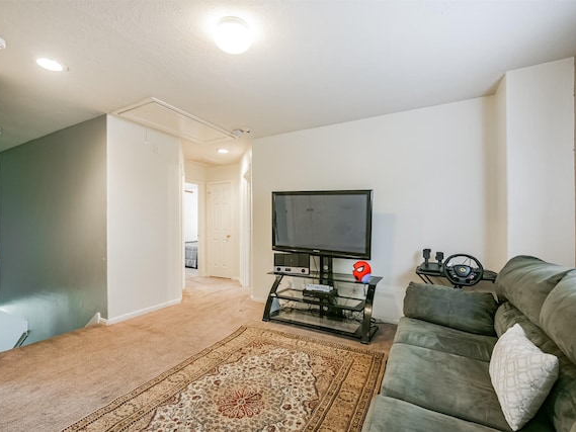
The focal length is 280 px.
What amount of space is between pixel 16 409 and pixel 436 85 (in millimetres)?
4000

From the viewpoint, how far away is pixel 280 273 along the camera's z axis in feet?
11.4

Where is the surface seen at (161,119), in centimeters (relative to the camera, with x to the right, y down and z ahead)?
(-151, -114, 332)

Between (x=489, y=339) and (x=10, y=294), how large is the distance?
21.4 feet

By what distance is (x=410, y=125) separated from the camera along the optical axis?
3169 millimetres

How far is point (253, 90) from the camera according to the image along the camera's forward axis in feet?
8.70

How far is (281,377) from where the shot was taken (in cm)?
212

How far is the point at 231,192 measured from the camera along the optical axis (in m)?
6.00

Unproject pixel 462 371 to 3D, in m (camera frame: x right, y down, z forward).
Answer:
(0.91, 0.82, 1.51)

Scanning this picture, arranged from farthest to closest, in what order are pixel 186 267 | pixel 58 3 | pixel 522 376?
pixel 186 267, pixel 58 3, pixel 522 376

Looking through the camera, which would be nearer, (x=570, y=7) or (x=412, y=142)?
(x=570, y=7)

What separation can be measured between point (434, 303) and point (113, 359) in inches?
106

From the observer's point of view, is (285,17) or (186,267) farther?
(186,267)

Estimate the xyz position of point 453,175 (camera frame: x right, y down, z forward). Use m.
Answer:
(1.69, -0.42, 2.98)

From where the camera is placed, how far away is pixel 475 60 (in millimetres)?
2232

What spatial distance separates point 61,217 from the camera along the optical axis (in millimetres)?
3737

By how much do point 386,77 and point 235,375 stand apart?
2720mm

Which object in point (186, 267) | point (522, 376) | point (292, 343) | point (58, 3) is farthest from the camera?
point (186, 267)

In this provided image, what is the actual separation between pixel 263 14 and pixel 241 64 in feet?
1.85

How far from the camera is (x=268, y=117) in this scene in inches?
132

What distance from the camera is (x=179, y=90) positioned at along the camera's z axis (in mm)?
2619

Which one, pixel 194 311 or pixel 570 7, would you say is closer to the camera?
pixel 570 7

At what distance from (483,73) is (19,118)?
16.1 ft
